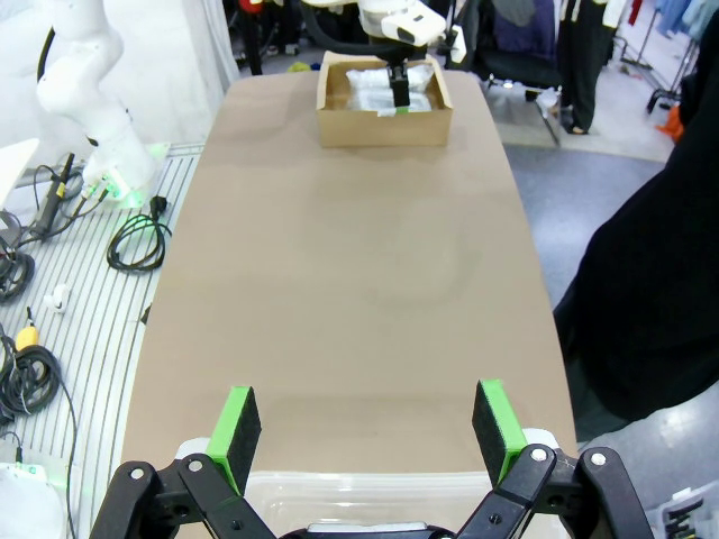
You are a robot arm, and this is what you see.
The depth of the spot at pixel <464, 151> is 73.8 cm.
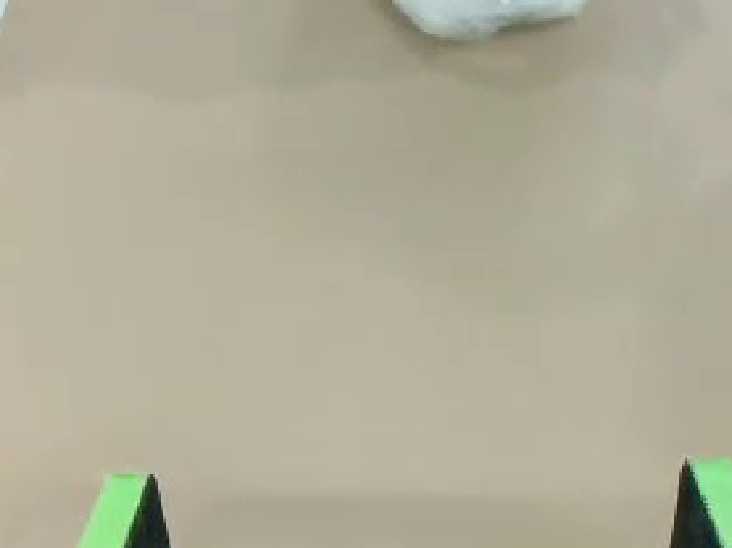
The depth of the spot at pixel <562, 209> is 58.5 cm.
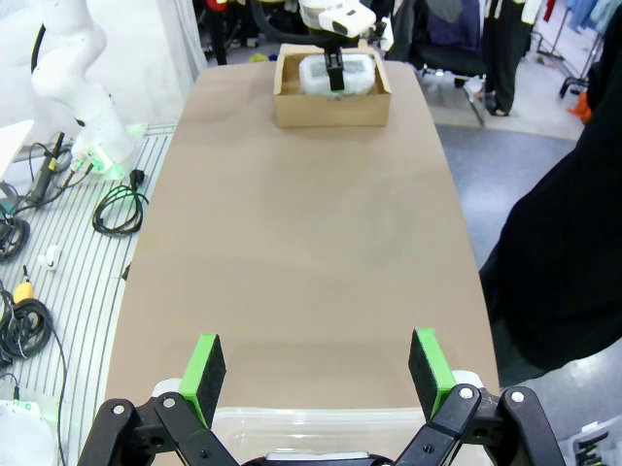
The depth of the spot at pixel <300, 276> is 55.3 cm.
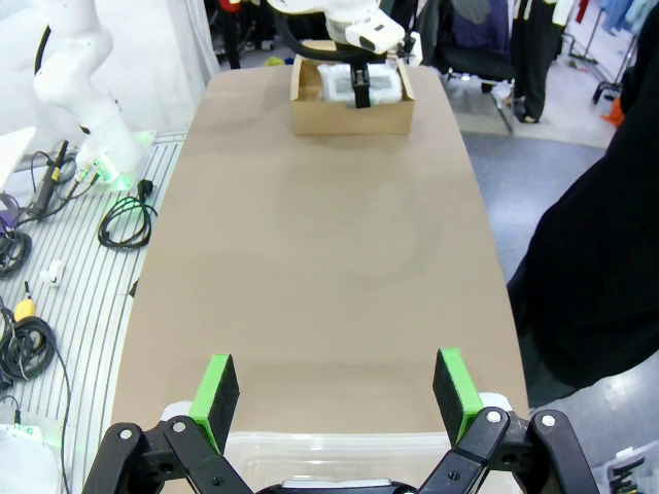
The depth of the spot at pixel <612, 19> is 202.5 cm.
